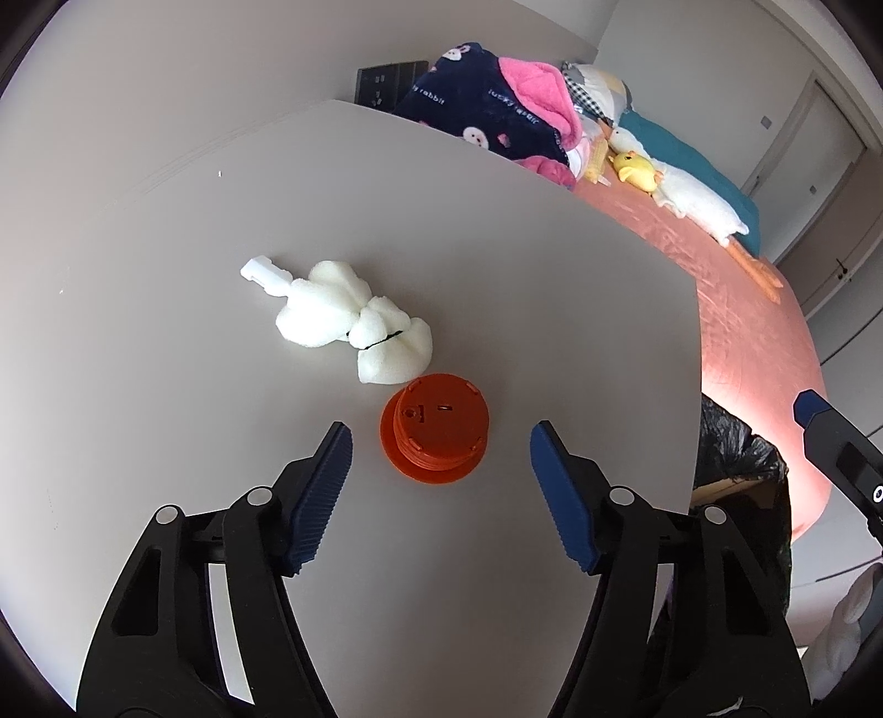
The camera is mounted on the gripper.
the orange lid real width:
43 mm
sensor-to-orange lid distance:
121 mm
